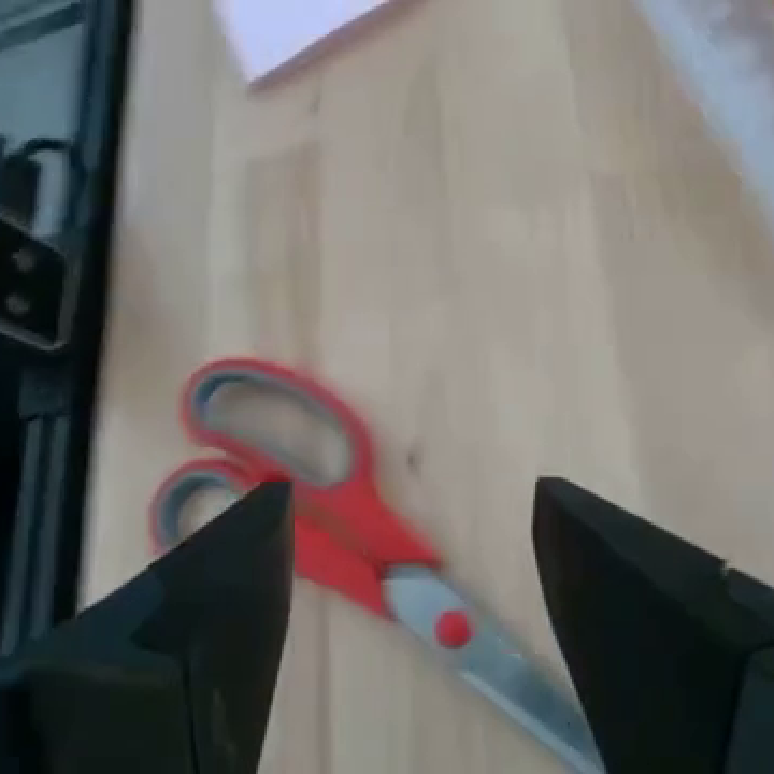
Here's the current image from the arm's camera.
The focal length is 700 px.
To center on the scissors at (366, 557), the arm must translate left.
The approach depth from the fingertips to the scissors at (366, 557) is about 74 mm.
